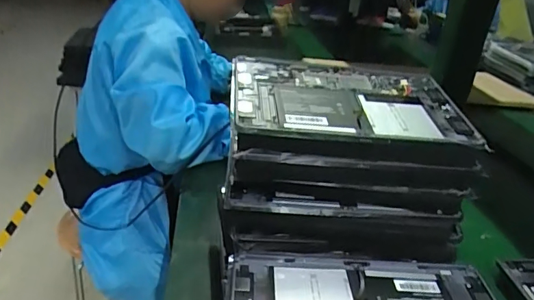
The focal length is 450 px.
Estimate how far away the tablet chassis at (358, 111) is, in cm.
51.5
